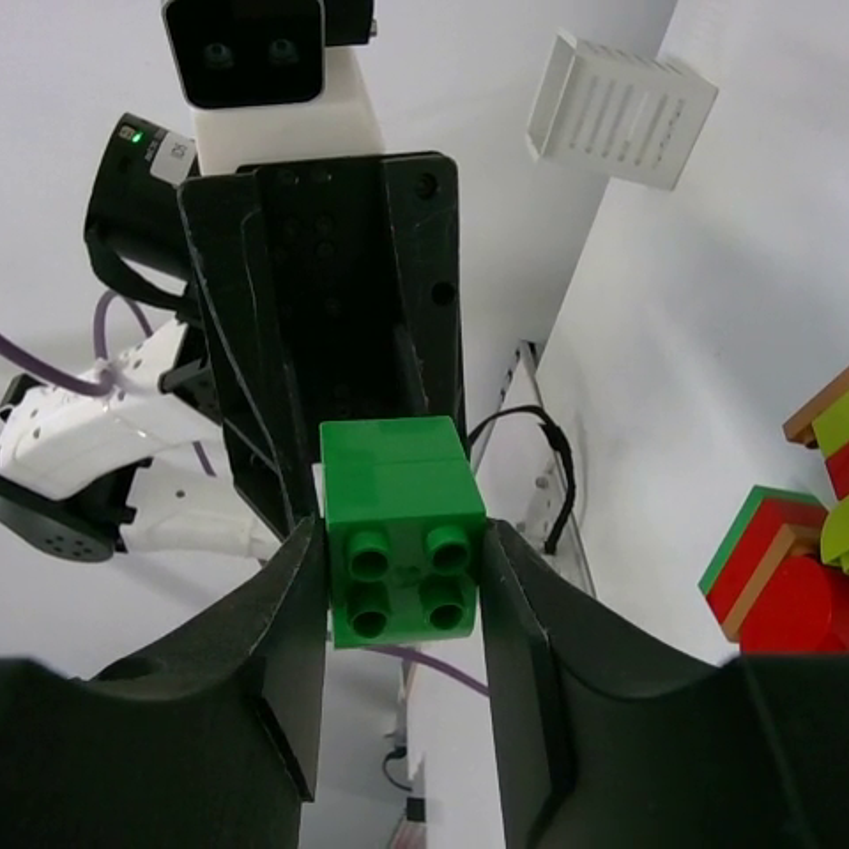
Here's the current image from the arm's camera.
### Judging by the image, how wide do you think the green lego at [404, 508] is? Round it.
Approx. 3 centimetres.

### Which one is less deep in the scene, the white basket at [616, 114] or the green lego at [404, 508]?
The green lego.

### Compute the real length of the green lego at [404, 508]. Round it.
Approx. 5 centimetres.

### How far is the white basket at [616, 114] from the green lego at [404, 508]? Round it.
Approx. 44 centimetres.

